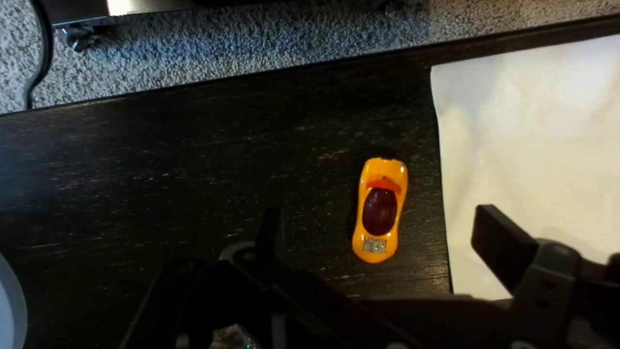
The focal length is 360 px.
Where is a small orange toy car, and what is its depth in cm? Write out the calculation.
Pixel: (380, 213)
Endpoints: (373, 263), (386, 159)
Size in pixels = √((386 − 373)² + (263 − 159)²) = 105 px
Real size ≈ 7.2 cm
Depth = focal length × real size ÷ size in pixels = 360 × 7.2 ÷ 105 = 24.7 cm
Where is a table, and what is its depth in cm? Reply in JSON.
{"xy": [194, 160], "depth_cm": 25.1}
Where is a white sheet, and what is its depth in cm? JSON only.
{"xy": [522, 145], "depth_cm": 23.2}
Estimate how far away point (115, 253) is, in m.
0.27
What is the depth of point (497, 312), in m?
0.09
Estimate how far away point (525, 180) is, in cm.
23.6
